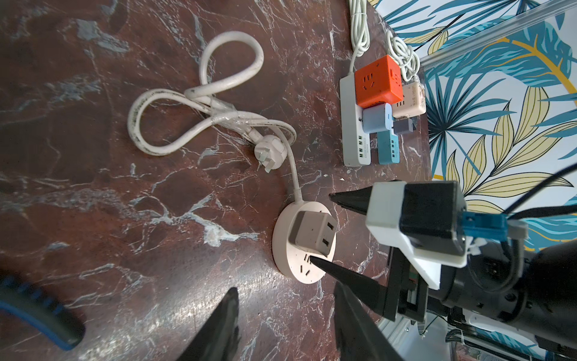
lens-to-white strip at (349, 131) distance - 37.3 centimetres
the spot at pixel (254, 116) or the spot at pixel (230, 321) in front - the spot at pixel (230, 321)
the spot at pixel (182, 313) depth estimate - 18.7 centimetres
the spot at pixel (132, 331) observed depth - 16.2 centimetres
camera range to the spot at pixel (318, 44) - 35.0 centimetres
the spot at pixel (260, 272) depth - 24.6 centimetres
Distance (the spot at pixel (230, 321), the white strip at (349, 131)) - 35.2 centimetres
